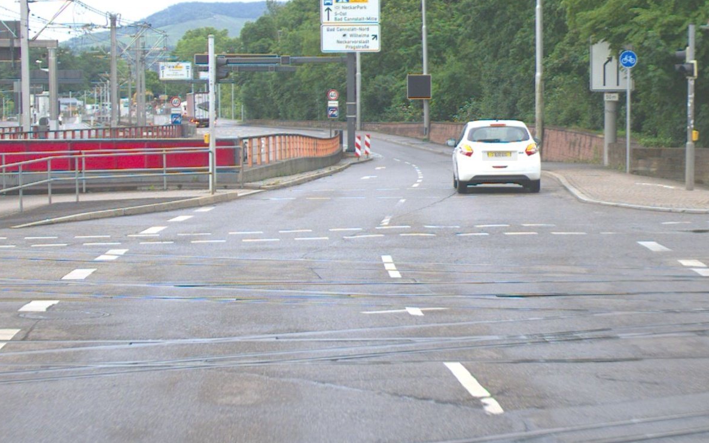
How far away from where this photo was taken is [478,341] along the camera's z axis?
1581cm

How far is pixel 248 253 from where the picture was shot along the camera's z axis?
24712mm

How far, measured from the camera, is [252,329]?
1644 cm

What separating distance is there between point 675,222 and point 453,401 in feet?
58.0

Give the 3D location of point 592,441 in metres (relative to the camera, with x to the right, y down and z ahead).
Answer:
(1.24, 1.14, 10.72)

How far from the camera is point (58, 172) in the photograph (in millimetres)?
45957

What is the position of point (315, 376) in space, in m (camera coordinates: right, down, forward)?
(-0.25, 0.99, 13.23)

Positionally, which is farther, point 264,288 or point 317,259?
point 317,259

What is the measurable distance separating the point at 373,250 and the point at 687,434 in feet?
47.9

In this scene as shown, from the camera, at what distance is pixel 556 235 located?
26972 mm

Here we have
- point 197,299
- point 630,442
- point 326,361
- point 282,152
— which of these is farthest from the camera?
point 282,152

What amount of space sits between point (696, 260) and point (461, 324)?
23.7 feet

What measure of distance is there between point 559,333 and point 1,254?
33.0ft

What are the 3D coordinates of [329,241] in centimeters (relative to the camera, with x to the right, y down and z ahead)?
(-33, 25, 2638)

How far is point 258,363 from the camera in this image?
573 inches

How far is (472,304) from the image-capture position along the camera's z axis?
60.6 ft

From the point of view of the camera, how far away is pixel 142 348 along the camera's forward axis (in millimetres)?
15215

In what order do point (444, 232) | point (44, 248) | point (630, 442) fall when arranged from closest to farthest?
1. point (630, 442)
2. point (44, 248)
3. point (444, 232)

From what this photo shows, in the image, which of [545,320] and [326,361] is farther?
[545,320]

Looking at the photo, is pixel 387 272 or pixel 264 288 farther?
pixel 387 272

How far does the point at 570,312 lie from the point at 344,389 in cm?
580

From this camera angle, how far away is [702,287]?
20.2 metres

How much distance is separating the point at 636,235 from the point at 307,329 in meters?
11.4
